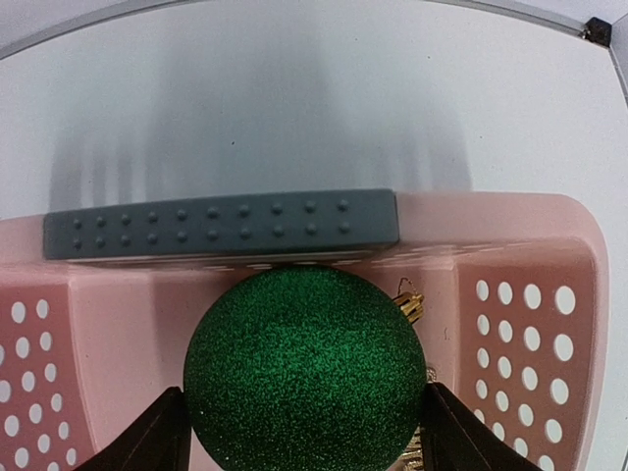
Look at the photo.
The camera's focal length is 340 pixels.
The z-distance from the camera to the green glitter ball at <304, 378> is 82mm.
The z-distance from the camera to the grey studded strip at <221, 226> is 65mm.
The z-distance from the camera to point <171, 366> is 139mm.
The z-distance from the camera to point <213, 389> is 84mm.
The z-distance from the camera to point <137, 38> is 150mm.
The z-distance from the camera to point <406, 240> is 66mm.
